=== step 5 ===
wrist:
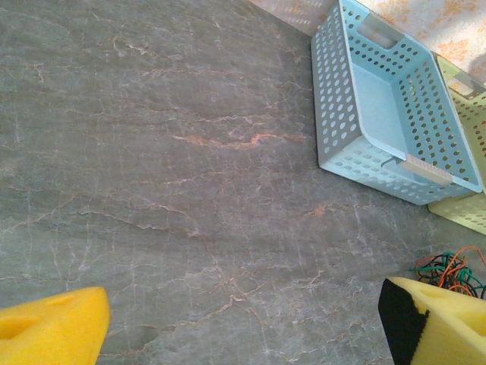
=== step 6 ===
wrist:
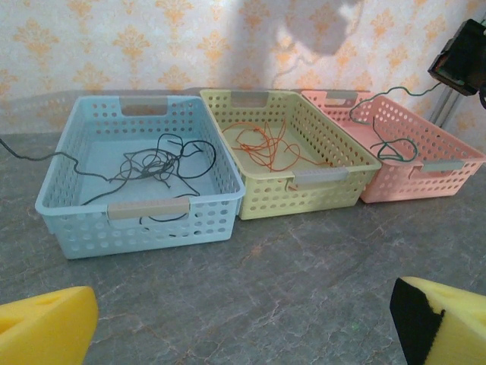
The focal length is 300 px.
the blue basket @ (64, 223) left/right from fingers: left by 17.4 cm
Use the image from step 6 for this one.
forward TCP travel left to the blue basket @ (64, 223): 17.2 cm
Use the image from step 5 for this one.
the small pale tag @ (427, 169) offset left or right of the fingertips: right by 20.5 cm
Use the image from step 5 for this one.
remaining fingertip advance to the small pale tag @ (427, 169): 23.8 cm
